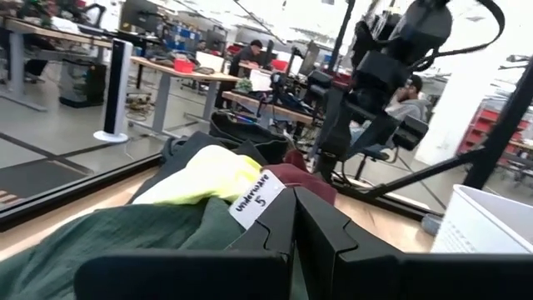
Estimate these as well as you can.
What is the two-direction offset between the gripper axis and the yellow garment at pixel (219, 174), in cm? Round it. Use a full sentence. Move the gripper 6 cm to the left and 6 cm down.
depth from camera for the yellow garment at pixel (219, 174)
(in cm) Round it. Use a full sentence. In this image, the depth of the yellow garment at pixel (219, 174) is roughly 28 cm.
